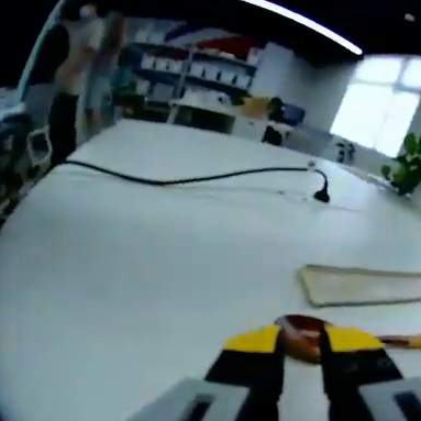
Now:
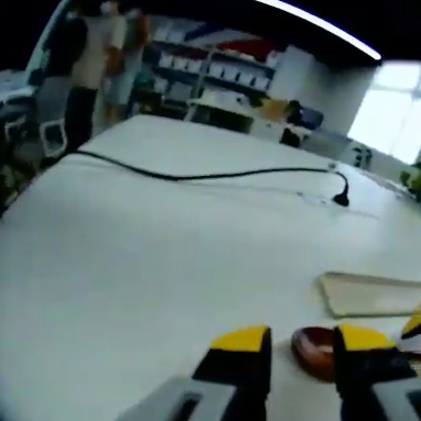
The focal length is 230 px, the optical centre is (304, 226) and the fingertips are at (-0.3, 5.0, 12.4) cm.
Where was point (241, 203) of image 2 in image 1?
[225, 205]
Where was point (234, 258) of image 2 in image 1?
[222, 257]
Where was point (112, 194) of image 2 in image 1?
[104, 201]
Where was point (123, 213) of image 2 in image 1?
[117, 220]
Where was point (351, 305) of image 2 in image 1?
[331, 295]
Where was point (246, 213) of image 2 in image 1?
[231, 214]
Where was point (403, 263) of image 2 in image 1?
[385, 254]
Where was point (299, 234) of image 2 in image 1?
[281, 231]
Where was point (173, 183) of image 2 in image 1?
[160, 187]
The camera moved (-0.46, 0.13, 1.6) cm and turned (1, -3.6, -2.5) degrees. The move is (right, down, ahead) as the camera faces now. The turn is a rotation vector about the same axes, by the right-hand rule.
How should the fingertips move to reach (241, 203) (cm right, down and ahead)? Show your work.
In image 1: (225, 205)
Lens distortion: small
With the camera's turn undone = (225, 205) rotated by (-1, 3.6, 2.5) degrees = (242, 206)
Disparity in y = 206 - 203 = 3 px, too small to triangulate
Estimated depth ≈ 29.5 cm
Right of the camera ≈ -8.4 cm
Down from the camera ≈ -2.9 cm
Offset = (right, down, depth) - fingertips = (-8.4, -2.9, 29.5) - (-0.3, 5.0, 12.4) = (-8.1, -7.9, 17.1) cm
Between the fingers? no
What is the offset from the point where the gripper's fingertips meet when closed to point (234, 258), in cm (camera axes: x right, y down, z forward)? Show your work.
In image 1: (222, 257)
Lens distortion: small
With the camera's turn undone = (222, 257) rotated by (-1, 3.6, 2.5) degrees = (236, 257)
Disparity in x = 236 - 234 = 2 px, too small to triangulate
Estimated depth ≈ 19.5 cm
Right of the camera ≈ -6.2 cm
Down from the camera ≈ 2.9 cm
Offset = (right, down, depth) - fingertips = (-6.2, 2.9, 19.5) - (-0.3, 5.0, 12.4) = (-5.9, -2.1, 7.1) cm
Between the fingers? no
